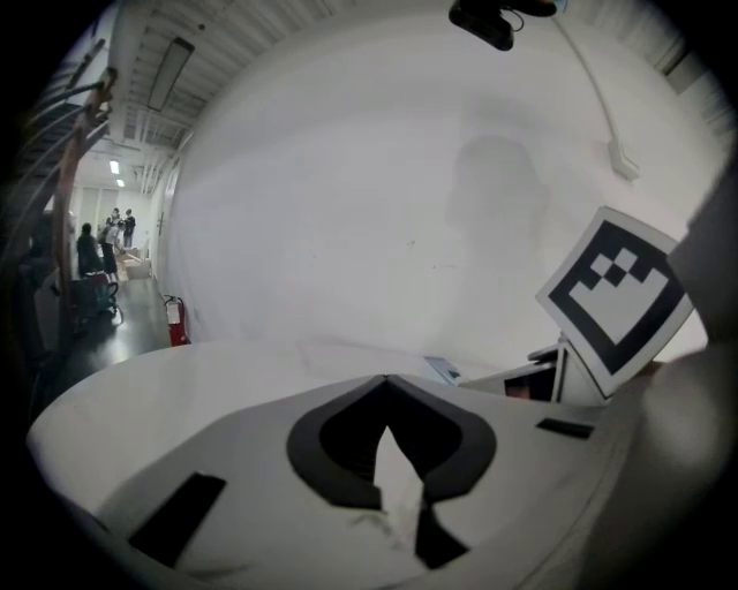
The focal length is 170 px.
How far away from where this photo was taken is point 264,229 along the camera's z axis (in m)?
0.473

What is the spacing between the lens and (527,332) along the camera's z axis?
27.5 centimetres

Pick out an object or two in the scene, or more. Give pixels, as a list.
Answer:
- fire extinguisher [177,322]

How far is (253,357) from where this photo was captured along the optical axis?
0.665ft

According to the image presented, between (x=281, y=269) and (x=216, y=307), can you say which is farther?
(x=216, y=307)

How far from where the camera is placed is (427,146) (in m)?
0.308

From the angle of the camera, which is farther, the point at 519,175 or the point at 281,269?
the point at 281,269

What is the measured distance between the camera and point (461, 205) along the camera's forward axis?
303 mm

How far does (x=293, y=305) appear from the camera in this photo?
1.463ft

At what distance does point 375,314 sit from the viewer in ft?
1.221

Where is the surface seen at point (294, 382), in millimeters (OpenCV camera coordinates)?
(-99, 109, 186)

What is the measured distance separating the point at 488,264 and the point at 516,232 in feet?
0.288

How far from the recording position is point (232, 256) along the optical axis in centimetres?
53.8

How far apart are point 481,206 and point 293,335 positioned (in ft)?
1.811

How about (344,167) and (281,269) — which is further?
(281,269)

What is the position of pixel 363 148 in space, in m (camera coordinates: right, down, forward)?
(-0.030, -0.357, 0.353)

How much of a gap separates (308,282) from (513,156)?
562 mm

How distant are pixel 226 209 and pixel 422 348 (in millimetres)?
889
